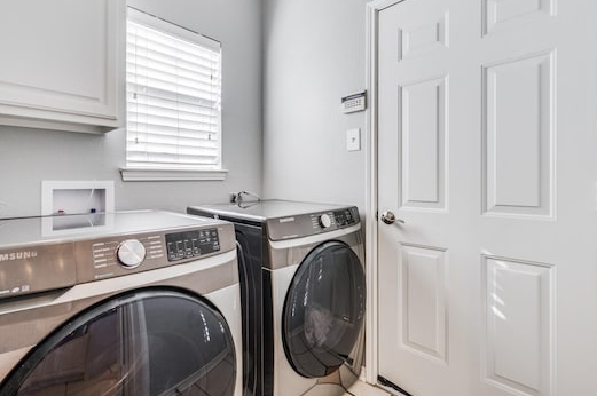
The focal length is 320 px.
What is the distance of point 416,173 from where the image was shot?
1651mm

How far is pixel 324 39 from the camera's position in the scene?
6.57 ft

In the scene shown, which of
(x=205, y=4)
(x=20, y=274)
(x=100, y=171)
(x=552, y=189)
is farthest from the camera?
(x=205, y=4)

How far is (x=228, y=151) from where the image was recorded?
2195 mm

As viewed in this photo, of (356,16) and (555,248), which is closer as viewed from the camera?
(555,248)

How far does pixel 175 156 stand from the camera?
1.93m

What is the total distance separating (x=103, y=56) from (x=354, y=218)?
4.74 ft

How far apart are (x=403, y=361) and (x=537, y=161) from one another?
1144 mm

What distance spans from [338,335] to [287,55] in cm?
183

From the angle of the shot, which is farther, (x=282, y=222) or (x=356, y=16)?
(x=356, y=16)

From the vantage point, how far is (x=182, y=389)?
0.94 meters

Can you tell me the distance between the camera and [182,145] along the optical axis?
6.45 ft

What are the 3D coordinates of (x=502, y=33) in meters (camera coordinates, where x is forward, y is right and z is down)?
(1.37, 0.85, -0.69)

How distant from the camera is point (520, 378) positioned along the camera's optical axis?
1.41 metres

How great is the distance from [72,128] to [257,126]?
125 centimetres

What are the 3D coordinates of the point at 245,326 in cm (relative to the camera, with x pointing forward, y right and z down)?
(138, -23, 55)

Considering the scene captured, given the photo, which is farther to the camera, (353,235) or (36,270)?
(353,235)

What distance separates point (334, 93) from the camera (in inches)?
77.5

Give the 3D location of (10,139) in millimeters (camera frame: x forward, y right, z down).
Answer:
(1291, -1263, -259)

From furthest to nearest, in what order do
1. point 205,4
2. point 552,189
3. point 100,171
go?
1. point 205,4
2. point 100,171
3. point 552,189

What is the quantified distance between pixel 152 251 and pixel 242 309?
63 cm

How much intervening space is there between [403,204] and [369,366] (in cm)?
93

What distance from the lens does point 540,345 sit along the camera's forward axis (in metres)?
1.36
